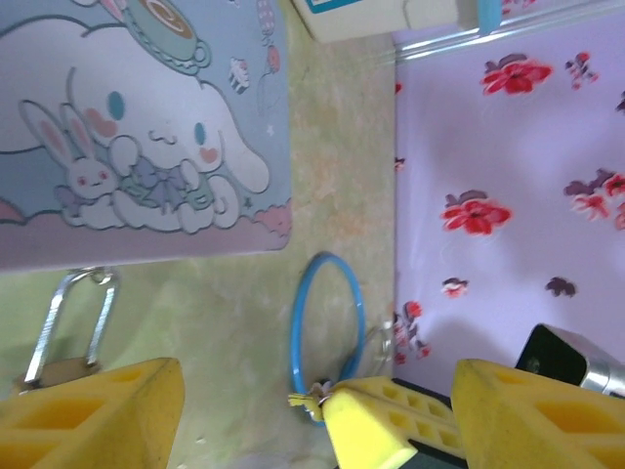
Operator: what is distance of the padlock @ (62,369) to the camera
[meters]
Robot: Roughly 0.148m from the viewpoint.
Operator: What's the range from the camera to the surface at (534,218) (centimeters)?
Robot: 66.1cm from the camera.
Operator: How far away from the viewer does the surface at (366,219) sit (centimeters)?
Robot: I'd estimate 55.1cm.
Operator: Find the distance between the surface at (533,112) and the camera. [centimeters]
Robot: Roughly 69.5cm from the viewpoint.
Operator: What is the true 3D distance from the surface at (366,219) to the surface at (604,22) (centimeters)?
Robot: approx 57.3cm
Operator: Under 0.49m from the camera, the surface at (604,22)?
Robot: No
